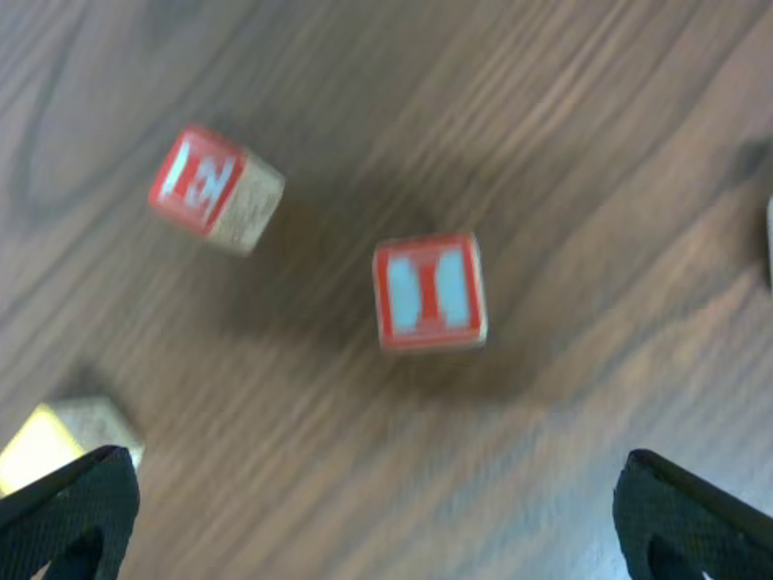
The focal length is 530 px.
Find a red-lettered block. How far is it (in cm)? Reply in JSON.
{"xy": [429, 297], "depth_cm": 14.9}
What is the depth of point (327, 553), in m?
0.182
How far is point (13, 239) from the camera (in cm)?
23.5
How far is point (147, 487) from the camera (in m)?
0.203
